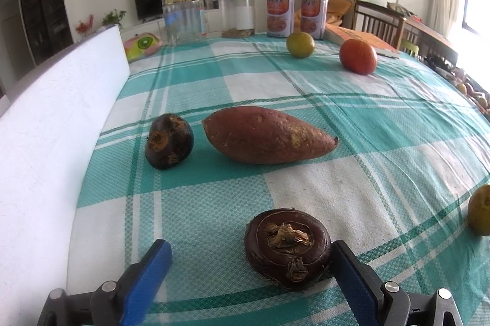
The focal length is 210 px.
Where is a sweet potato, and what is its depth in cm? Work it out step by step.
Location: (249, 133)
Endpoints: (267, 164), (272, 109)
Size in the image = √((272 − 267)² + (164 − 109)²) = 55 px
True size ≈ 3.7 cm
Distance = focal length × true size / size in the image = 210 × 3.7 / 55 = 14.1 cm
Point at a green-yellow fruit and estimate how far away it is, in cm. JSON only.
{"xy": [300, 44], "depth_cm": 28.1}
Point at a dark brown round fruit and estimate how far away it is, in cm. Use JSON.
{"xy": [287, 246], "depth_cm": 9.5}
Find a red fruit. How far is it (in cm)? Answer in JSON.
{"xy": [357, 55], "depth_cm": 25.4}
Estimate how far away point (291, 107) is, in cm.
20.1
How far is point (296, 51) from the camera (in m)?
0.292
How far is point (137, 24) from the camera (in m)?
1.796
